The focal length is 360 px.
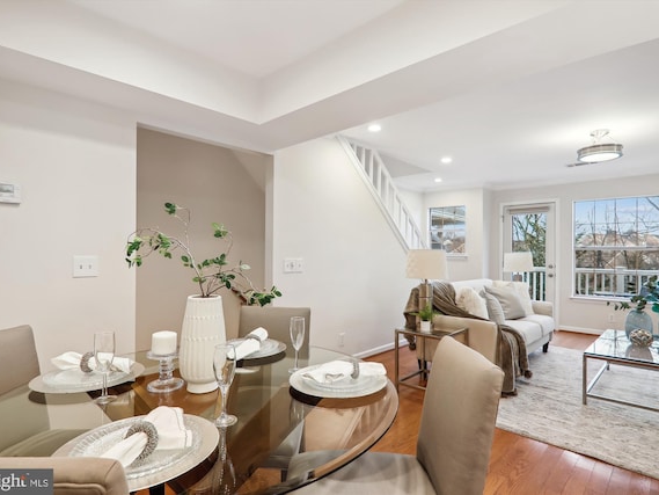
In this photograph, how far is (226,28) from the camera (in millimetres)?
1979

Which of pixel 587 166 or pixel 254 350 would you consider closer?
pixel 254 350

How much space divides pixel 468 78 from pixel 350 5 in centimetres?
70

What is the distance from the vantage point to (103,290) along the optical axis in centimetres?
228

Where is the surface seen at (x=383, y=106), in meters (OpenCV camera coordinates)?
(0.34, -0.87, 2.24)

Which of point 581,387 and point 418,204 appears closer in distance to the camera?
point 581,387

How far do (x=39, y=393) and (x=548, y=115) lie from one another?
381cm

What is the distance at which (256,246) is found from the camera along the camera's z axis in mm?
3995

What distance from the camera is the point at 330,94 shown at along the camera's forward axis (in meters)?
2.11

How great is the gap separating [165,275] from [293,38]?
7.82 feet

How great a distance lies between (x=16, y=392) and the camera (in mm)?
1339

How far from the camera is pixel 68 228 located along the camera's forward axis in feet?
7.03

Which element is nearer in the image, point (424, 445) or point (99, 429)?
point (99, 429)

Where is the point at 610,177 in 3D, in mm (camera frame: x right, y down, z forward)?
(4137, -1020, 5182)

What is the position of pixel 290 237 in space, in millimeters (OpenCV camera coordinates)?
(-346, -93, 3261)

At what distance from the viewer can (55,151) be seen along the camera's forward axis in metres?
2.11

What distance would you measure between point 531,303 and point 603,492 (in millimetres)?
2855

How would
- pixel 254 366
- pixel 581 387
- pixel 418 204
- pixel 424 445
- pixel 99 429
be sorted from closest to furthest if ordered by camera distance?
pixel 99 429
pixel 424 445
pixel 254 366
pixel 581 387
pixel 418 204

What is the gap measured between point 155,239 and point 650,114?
154 inches

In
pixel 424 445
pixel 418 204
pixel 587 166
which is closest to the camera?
pixel 424 445

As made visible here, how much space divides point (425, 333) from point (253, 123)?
219 centimetres

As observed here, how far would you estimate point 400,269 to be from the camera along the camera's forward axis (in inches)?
177

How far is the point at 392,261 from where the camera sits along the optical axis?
4.35 meters
